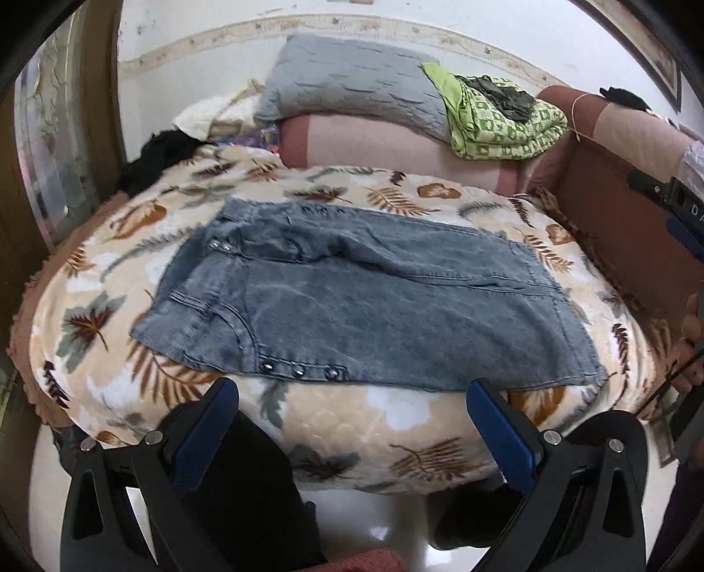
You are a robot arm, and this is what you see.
Q1. What is the distance between point 159,363 and point 278,210, measured point to point?
[a] 93.7cm [b] 155.2cm [c] 34.1cm [d] 56.5cm
A1. c

Q2. More than 50cm between the camera and point 448,194?
[a] Yes [b] No
A2. a

Q3. Which is closer to where the photo was taken from, point 500,279 or point 433,96?
[a] point 500,279 [b] point 433,96
A3. a

